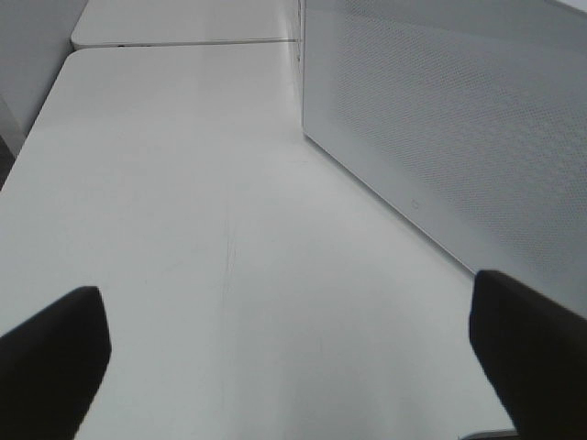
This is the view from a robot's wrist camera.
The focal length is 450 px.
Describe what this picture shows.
A bare, pale flat surface with a grey panel standing along its right side, seen between two dark gripper fingers at the lower left and right edges.
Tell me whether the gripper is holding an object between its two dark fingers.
No, there is nothing between the fingers.
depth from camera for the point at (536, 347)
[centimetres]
9.4 cm
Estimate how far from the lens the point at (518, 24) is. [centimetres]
29.3 cm
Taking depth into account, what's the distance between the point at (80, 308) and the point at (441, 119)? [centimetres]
33.8 cm
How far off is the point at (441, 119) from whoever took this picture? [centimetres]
38.1 cm
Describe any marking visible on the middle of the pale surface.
Faint, thin vertical lines
